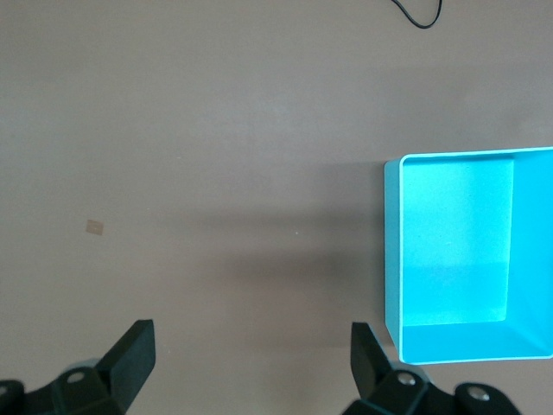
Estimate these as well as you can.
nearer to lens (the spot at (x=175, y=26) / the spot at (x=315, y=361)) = the spot at (x=175, y=26)
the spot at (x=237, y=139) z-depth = 56 cm
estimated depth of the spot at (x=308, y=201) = 57 cm
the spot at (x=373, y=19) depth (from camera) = 53 cm
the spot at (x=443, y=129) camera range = 55 cm
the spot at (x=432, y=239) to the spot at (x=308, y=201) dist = 23 cm
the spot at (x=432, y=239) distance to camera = 58 cm
